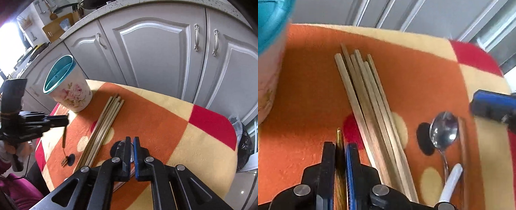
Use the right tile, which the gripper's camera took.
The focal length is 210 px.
distance the spoon at (444,130) to the white-handled utensil at (452,182) (cm) ... 5.7
viewer distance to the white-handled utensil at (452,182) (cm) ... 21.4
the cloth at (307,88) to point (453,153) dist (cm) ... 17.8
nearer to lens (the cloth at (307,88) / the spoon at (444,130)) ... cloth
deeper of point (449,181) and point (354,155) ... point (449,181)
more distant of point (270,48) / point (496,165) ... point (496,165)
point (354,155) / point (270,48) distance (cm) ... 6.5
proximity winner point (453,153) vs point (327,197) ... point (327,197)
